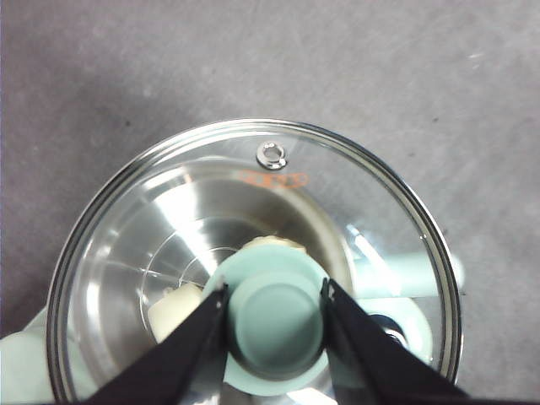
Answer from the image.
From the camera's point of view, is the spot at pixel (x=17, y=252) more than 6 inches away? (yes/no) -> Yes.
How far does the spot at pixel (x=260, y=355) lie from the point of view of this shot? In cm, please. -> I'd estimate 10.0 centimetres.
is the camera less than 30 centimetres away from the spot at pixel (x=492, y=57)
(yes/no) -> No.
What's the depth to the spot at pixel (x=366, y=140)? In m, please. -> Close to 0.407 metres.
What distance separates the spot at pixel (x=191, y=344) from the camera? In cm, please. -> It's about 8.6 centimetres away.
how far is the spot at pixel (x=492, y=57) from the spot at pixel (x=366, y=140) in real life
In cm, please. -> I get 19.6 centimetres.
